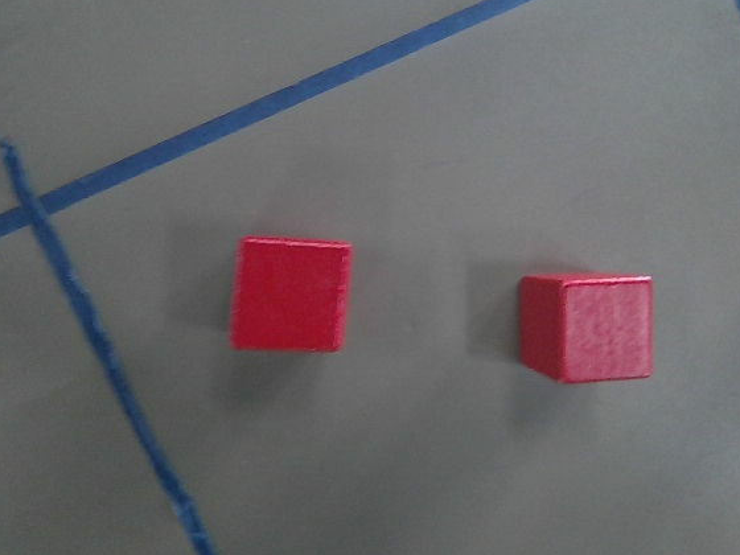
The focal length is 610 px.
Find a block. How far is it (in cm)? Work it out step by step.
Pixel: (587, 321)
Opposite edges: (521, 328), (650, 328)
Span in pixels = 650 - 521 = 129 px
Physical span ≈ 5.9 cm
Depth = focal length · physical span / span in pixels = 610 · 5.9 / 129 = 27.9 cm
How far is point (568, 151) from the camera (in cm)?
30.8
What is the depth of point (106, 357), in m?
0.281
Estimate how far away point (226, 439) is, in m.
0.289
